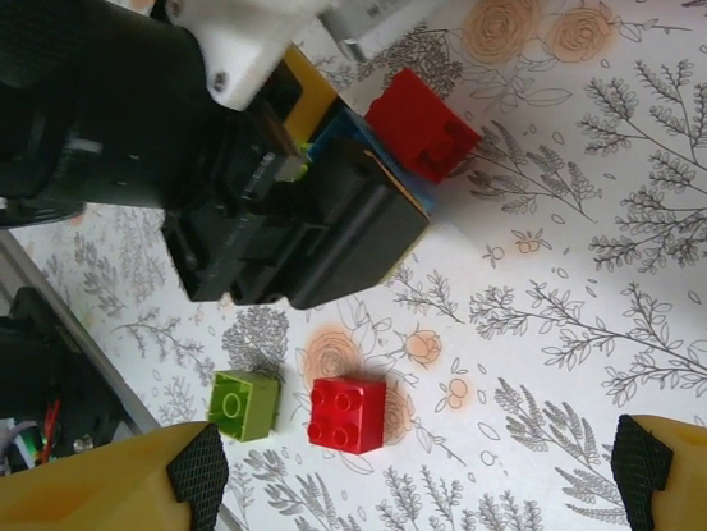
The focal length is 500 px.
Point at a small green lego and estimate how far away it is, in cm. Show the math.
Position in the image: (243, 411)
Endpoints: (237, 439), (250, 373)
Size in pixels = √((250 - 237)² + (439 - 373)²) = 67 px
True size ≈ 3.6 cm
Depth = focal length · true size / size in pixels = 500 · 3.6 / 67 = 26.9 cm
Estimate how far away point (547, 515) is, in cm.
20.1
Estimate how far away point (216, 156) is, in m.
0.148
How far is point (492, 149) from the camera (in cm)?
23.8
